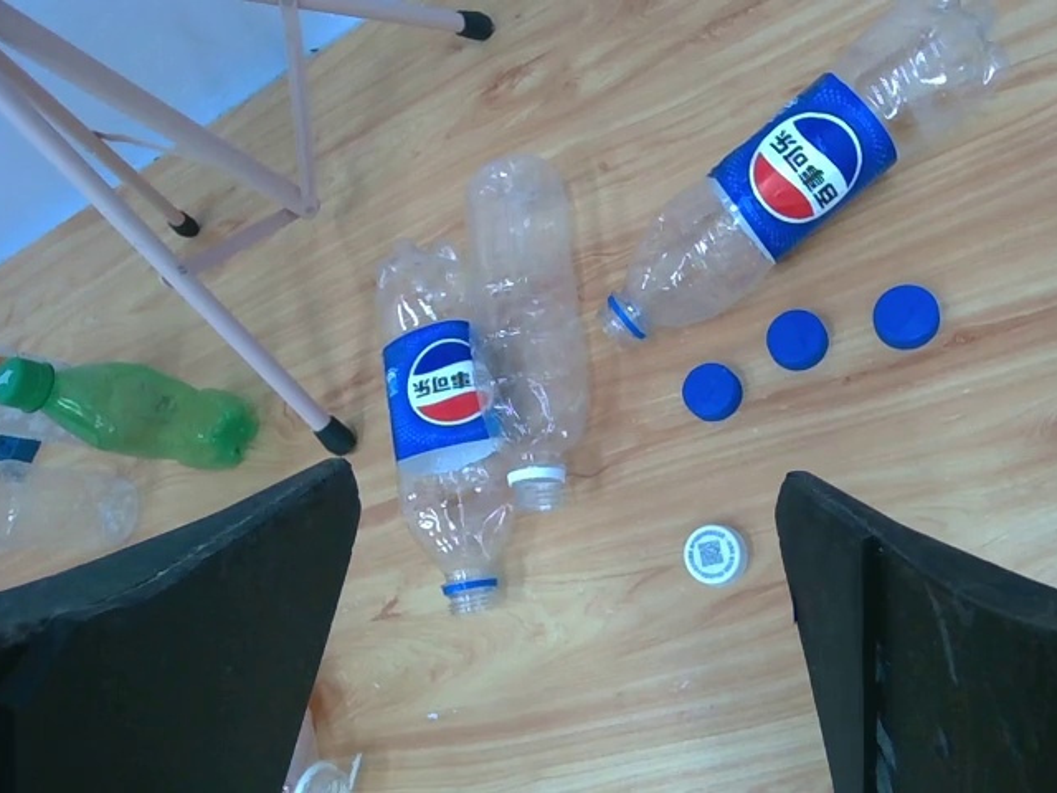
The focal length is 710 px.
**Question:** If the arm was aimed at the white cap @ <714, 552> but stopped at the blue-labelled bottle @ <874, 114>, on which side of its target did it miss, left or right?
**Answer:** Right

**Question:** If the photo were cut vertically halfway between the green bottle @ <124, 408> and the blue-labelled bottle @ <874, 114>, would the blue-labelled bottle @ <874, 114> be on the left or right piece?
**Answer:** Right

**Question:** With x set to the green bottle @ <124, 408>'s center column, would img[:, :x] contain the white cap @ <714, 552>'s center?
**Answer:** No

